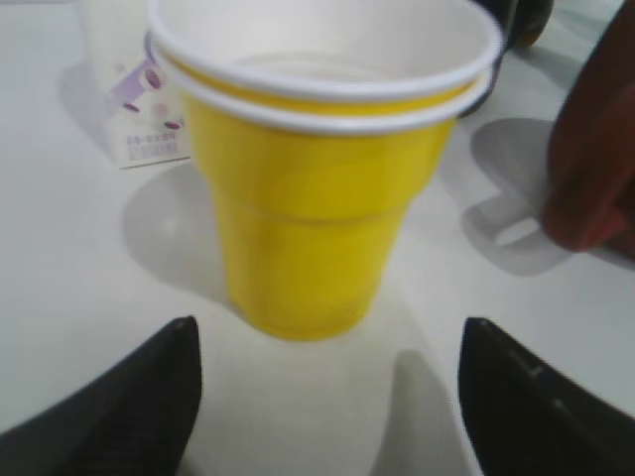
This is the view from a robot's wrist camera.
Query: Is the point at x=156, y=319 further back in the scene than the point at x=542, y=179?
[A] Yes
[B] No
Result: [B]
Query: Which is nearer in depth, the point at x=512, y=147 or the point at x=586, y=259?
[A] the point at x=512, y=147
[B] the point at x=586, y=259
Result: [B]
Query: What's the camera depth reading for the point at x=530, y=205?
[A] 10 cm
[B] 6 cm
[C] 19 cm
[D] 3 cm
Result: [C]
